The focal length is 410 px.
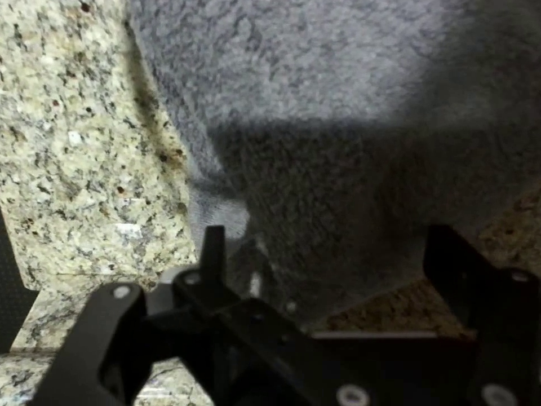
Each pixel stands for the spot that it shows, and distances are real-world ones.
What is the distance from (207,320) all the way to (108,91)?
0.205m

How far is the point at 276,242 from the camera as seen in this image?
141 millimetres

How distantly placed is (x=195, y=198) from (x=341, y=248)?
0.133m

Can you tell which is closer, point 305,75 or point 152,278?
point 305,75

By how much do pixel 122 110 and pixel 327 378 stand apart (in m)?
0.237

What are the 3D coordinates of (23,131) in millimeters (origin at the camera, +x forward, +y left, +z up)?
(265, 163, 47)

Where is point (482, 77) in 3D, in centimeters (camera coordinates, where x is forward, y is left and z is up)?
(13.9, -6.9, 4.1)

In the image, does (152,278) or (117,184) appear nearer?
(117,184)

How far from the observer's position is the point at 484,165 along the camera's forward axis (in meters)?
0.154

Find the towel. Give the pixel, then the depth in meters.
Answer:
(340, 101), 0.127 meters

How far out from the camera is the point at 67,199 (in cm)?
29.5

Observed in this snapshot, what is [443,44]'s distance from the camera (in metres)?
0.132

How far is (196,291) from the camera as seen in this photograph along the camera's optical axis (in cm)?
11.1

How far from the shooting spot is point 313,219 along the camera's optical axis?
0.139 m

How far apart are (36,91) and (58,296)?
0.154 metres

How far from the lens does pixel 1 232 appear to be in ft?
4.334

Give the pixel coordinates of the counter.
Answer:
(65, 147)

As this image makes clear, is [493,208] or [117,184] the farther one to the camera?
[117,184]

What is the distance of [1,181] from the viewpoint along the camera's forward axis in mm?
283
